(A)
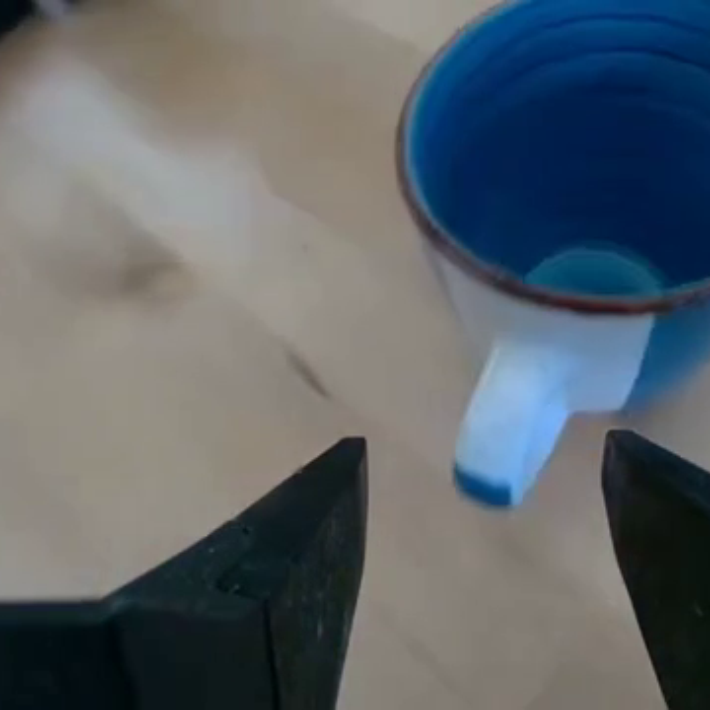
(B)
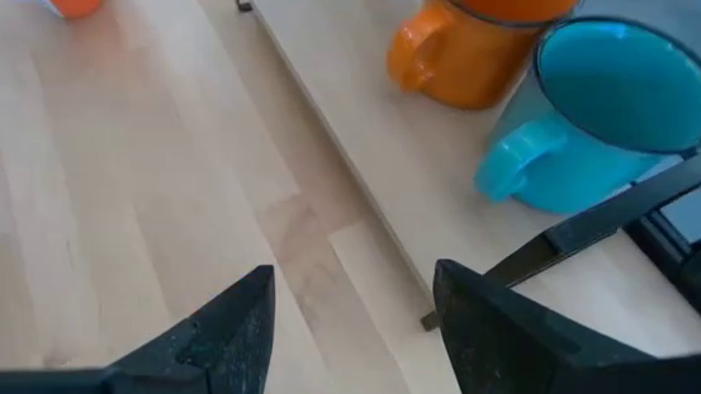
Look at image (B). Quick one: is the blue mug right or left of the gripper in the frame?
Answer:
right
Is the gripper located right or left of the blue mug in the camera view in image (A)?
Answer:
left
